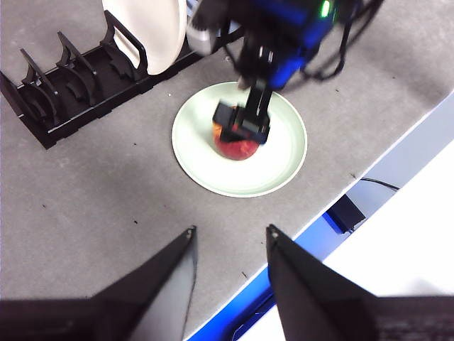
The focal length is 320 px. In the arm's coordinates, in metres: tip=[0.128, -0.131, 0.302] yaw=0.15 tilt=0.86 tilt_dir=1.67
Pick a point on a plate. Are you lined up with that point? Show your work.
Plate: at (254, 177)
Going straight down, the gripper lands at: (220, 317)
Error right in the image ≈ 0.046 m
Error up in the image ≈ 0.183 m
Image right, in the arm's axes = (cos(yaw), sin(yaw)) = (cos(0.15), sin(0.15)) = (0.989, 0.149)
Image up, in the arm's axes = (-sin(yaw), cos(yaw)) = (-0.149, 0.989)
Move = error right × image right + error up × image up = 0.046 × (0.989, 0.149) + 0.183 × (-0.149, 0.989) = (0.018, 0.188) m
Target = tip + move = (0.128, -0.131) + (0.018, 0.188) = (0.146, 0.057) m
Length of the move = √(0.018² + 0.188²) = 0.189 m
Lined up (within 0.02 m)? 0.189 ≥ 0.02, so no
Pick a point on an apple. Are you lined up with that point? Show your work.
Apple: at (238, 150)
Going straight down, the gripper lands at: (220, 317)
Error right in the image ≈ 0.020 m
Error up in the image ≈ 0.199 m
Image right, in the arm's axes = (cos(yaw), sin(yaw)) = (cos(0.15), sin(0.15)) = (0.989, 0.149)
Image up, in the arm's axes = (-sin(yaw), cos(yaw)) = (-0.149, 0.989)
Move = error right × image right + error up × image up = 0.020 × (0.989, 0.149) + 0.199 × (-0.149, 0.989) = (-0.010, 0.200) m
Target = tip + move = (0.128, -0.131) + (-0.010, 0.200) = (0.118, 0.069) m
Length of the move = √((-0.010)² + 0.200²) = 0.200 m
Lined up (within 0.02 m)? 0.200 ≥ 0.02, so no
